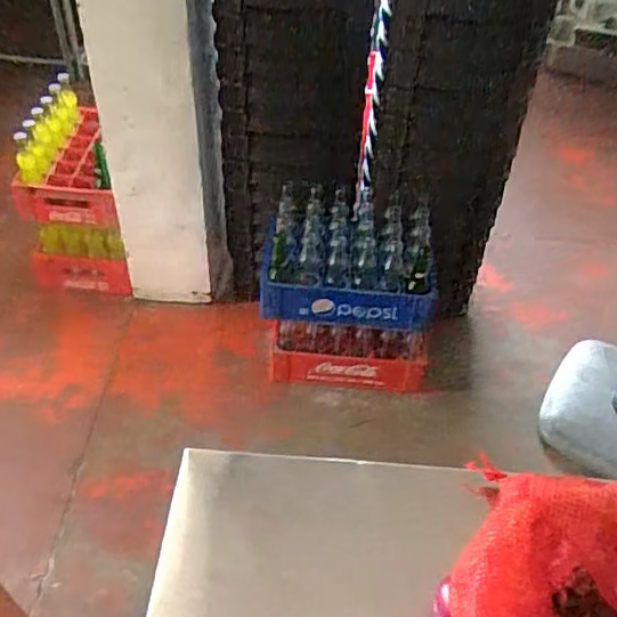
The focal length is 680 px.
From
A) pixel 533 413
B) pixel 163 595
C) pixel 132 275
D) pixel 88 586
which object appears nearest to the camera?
pixel 163 595

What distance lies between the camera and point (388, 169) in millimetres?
1569

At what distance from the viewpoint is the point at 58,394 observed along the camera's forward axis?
1747 mm

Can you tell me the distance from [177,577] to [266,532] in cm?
8.6

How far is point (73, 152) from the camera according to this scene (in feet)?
6.110

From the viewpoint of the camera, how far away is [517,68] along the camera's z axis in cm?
133.8

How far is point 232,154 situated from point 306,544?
1.352 meters

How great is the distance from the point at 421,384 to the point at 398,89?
2.288 feet

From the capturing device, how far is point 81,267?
190.5 centimetres

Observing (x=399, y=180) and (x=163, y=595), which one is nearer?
(x=163, y=595)

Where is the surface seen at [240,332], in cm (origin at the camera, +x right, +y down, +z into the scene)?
(-17.9, 6.4, 179.1)

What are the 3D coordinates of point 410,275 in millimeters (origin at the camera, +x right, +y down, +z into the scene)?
(225, -72, 1492)

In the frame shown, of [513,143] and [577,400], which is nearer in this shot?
[513,143]

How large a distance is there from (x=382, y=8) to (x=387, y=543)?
1175 mm

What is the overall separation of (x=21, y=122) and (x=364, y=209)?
886 mm

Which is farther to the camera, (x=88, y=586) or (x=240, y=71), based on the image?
(x=240, y=71)

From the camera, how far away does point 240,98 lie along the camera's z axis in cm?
161.8

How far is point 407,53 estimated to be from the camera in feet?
4.672

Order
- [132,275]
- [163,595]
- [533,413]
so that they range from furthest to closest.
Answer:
[132,275] > [533,413] > [163,595]

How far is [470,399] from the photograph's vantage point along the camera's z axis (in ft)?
5.599

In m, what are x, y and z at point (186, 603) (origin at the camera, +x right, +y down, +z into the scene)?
(-0.105, 0.254, 0.575)

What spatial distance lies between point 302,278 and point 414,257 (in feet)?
0.825

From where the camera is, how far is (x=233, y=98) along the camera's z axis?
5.366 ft
